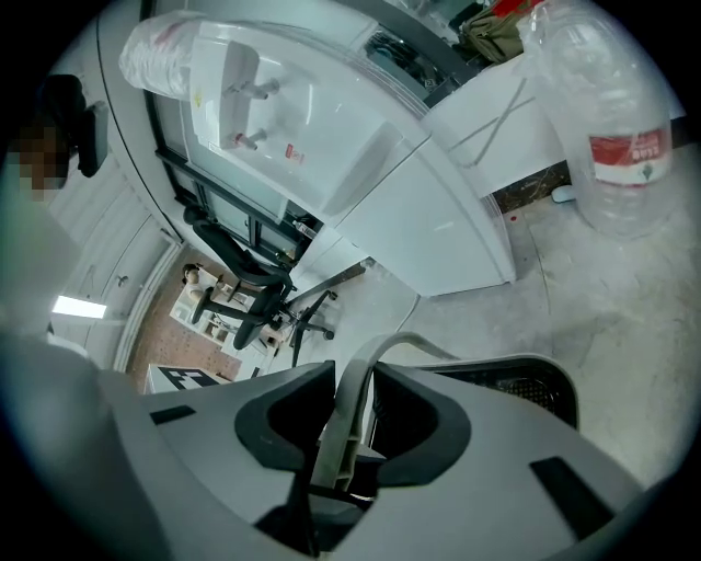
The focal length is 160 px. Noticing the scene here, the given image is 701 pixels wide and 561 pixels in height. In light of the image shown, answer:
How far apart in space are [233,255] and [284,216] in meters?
0.784

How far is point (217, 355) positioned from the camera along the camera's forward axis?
7.998 ft

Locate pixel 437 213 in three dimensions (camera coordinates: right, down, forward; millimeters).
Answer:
(149, -121, 258)

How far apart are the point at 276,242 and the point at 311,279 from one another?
0.995 meters

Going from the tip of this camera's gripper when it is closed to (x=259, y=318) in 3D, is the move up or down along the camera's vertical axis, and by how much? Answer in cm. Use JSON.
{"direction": "down", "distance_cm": 16.3}

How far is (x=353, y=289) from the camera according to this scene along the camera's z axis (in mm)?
1136

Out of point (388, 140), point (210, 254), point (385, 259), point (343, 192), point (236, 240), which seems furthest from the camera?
point (210, 254)

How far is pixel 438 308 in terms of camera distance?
0.489m

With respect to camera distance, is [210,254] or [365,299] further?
[210,254]

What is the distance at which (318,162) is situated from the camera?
0.929 feet

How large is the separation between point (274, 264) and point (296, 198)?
2311 mm

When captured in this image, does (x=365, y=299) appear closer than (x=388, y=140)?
No

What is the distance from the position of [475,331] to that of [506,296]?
0.118 metres

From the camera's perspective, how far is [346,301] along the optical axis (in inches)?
44.14

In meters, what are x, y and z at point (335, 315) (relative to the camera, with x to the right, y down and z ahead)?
(-0.122, 0.237, 1.162)

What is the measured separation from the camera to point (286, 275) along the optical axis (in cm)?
107.8

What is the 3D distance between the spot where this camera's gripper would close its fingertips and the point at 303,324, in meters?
1.156

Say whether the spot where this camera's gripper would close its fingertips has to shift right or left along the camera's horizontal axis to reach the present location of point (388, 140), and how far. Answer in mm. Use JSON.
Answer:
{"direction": "right", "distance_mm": 56}

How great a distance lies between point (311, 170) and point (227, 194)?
167.3 cm

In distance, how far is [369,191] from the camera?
0.272 m

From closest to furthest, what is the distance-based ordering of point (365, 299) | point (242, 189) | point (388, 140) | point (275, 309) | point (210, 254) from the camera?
point (388, 140)
point (365, 299)
point (275, 309)
point (242, 189)
point (210, 254)

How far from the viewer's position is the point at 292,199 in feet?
1.183

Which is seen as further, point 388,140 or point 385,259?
point 385,259

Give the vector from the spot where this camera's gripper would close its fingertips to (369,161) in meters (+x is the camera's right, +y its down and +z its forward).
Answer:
(0.032, -0.233, 0.107)

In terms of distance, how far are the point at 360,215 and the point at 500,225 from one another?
27.6 centimetres

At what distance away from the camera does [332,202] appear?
297 mm

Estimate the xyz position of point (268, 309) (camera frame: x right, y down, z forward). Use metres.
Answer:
(-0.520, 0.171, 0.951)
